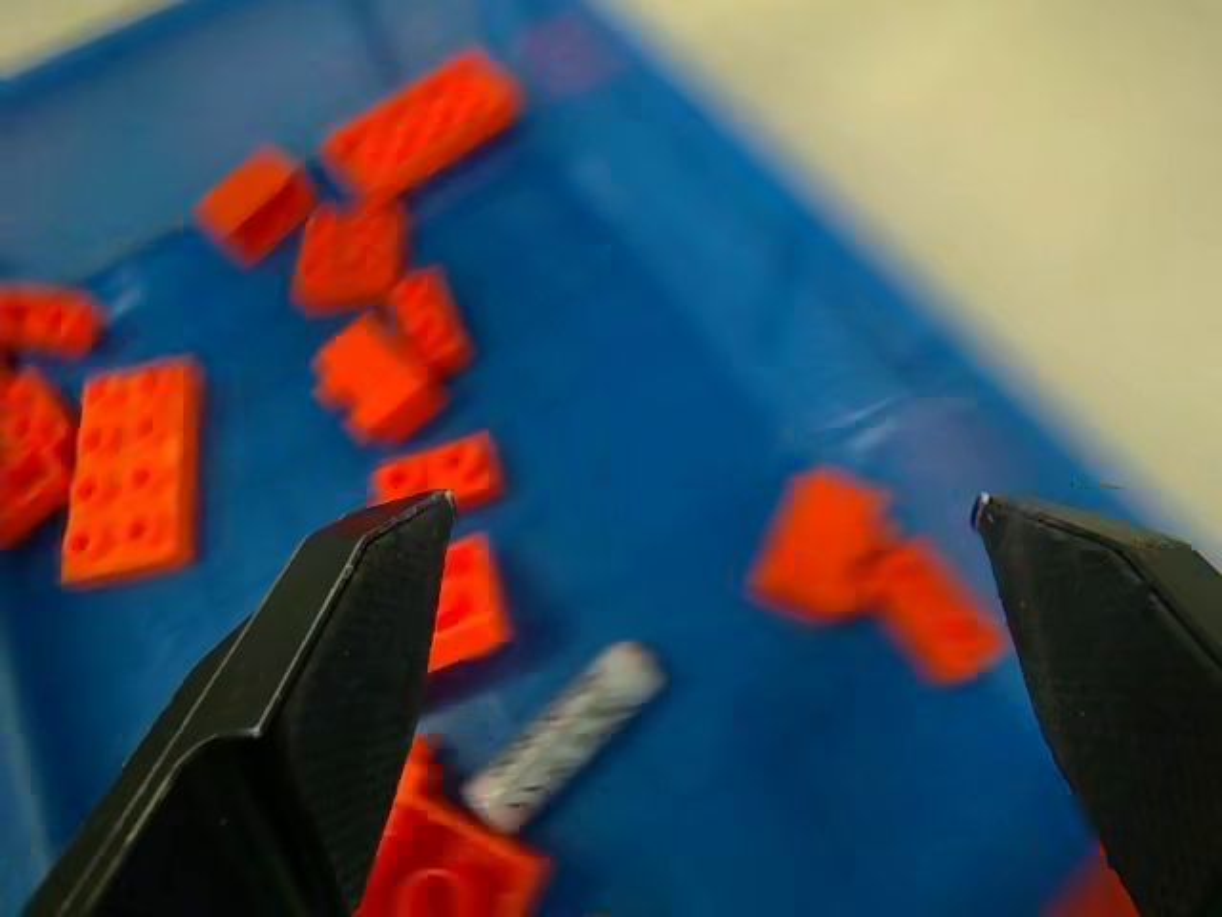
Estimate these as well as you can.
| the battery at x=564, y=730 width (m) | 0.014 |
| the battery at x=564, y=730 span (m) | 0.048 |
